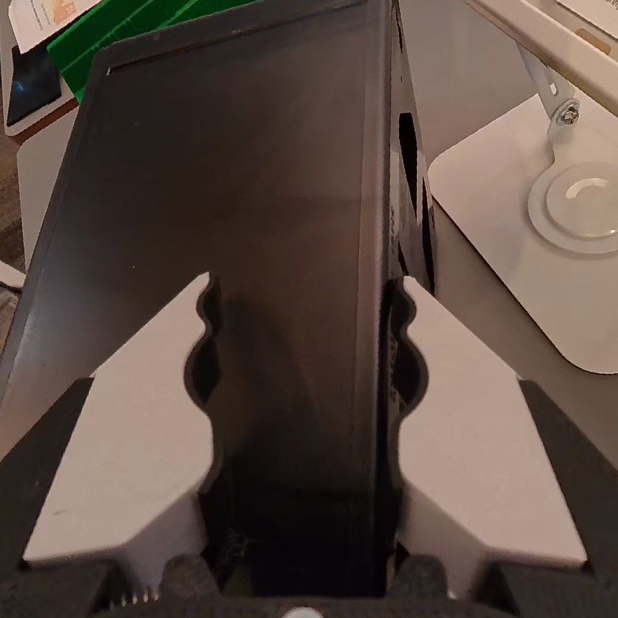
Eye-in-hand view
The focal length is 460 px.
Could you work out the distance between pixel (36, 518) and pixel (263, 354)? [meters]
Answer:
0.086 m.
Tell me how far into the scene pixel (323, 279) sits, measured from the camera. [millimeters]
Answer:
149 mm.
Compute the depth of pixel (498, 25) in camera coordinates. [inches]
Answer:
9.2 in.
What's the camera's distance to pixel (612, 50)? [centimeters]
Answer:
19.5 cm.
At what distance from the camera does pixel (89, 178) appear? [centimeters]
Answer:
21.0 cm.
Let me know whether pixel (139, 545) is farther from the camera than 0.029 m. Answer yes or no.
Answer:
Yes.
